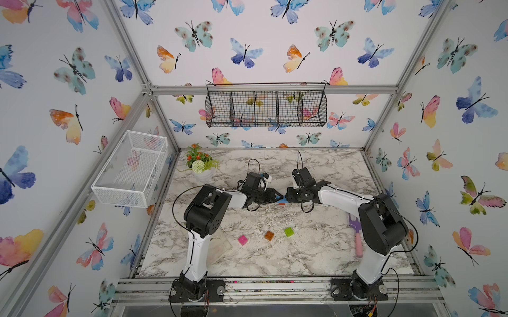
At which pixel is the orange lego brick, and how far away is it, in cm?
(269, 235), 87.5 cm
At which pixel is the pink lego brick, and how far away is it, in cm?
(243, 240), 86.3 cm
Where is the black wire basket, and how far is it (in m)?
(265, 104), 0.991 m
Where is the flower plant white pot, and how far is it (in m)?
(202, 164), 0.939 m
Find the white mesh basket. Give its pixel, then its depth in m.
(135, 165), 0.894 m
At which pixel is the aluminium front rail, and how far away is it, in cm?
(404, 291), 76.1 cm
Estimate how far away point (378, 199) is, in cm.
52.1
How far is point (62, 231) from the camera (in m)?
0.503
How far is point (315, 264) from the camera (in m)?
0.823
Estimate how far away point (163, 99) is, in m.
1.022
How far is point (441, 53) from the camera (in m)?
0.744
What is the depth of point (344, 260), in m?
0.832
